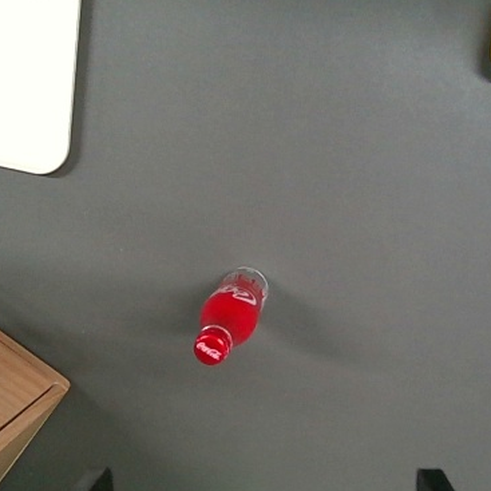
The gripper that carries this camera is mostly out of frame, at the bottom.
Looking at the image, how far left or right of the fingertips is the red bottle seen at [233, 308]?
Left by 44mm.
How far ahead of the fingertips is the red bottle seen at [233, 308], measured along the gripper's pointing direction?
312mm.
